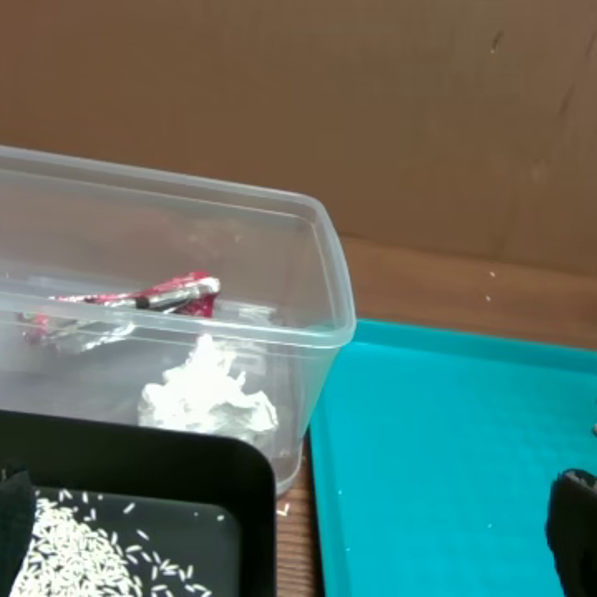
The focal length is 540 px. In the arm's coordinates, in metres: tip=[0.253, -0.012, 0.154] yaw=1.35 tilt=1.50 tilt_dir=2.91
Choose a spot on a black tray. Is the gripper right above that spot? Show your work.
Black tray: at (194, 480)
Spot straight below the gripper: below the picture
Gap right in the picture ≈ -0.020 m
Gap up in the picture ≈ 0.126 m
Picture right, in the arm's axes = (cos(yaw), sin(yaw)) = (cos(1.35), sin(1.35)) = (0.219, 0.976)
Picture up, in the arm's axes = (-sin(yaw), cos(yaw)) = (-0.976, 0.219)
Move = gap right × picture right + gap up × picture up = -0.020 × (0.219, 0.976) + 0.126 × (-0.976, 0.219) = (-0.127, 0.008) m
Goal = tip + move = (0.253, -0.012) + (-0.127, 0.008) = (0.126, -0.004) m
Distance to move = √((-0.127)² + 0.008²) = 0.127 m
Lined up (within 0.02 m)? 0.127 ≥ 0.02, so no
